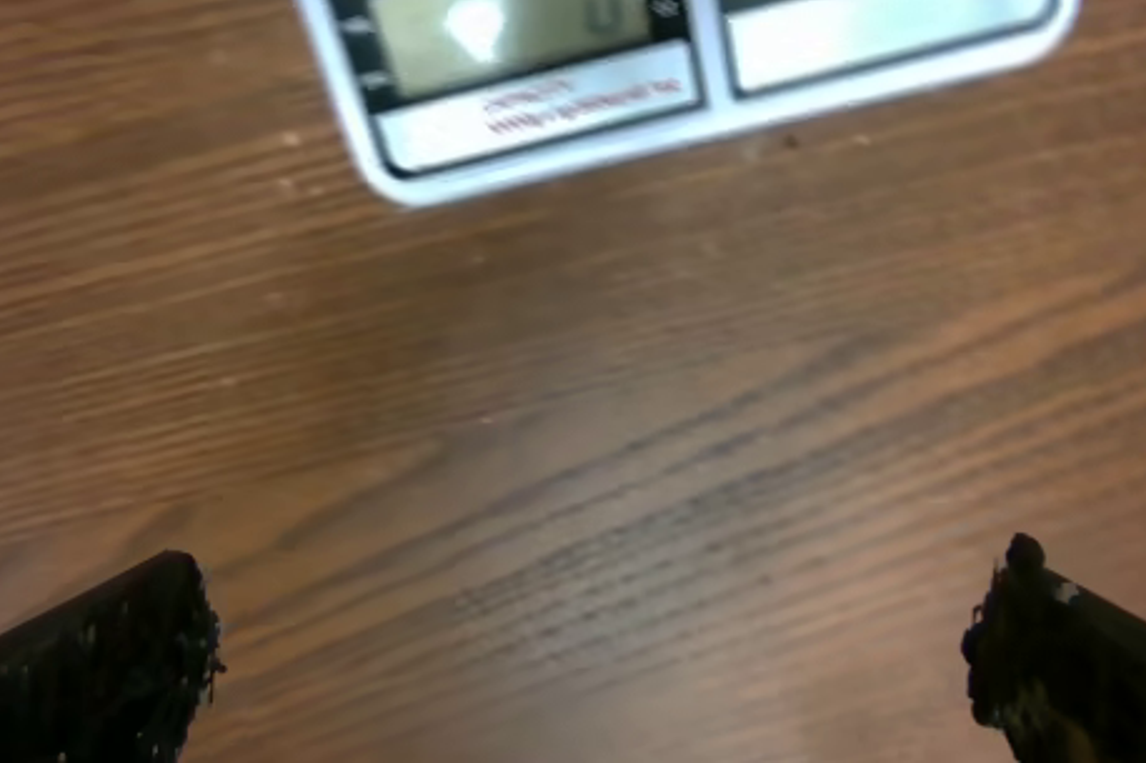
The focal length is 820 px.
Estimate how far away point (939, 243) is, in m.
0.193
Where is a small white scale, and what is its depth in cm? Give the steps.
Pixel: (684, 1)
Edge pixels: (309, 35), (1067, 35)
Size in pixels = 1067 - 309 = 758 px
Physical size ≈ 15.3 cm
Depth = focal length · physical size / size in pixels = 820 · 15.3 / 758 = 16.6 cm
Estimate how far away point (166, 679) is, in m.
0.087
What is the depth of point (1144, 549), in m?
0.219
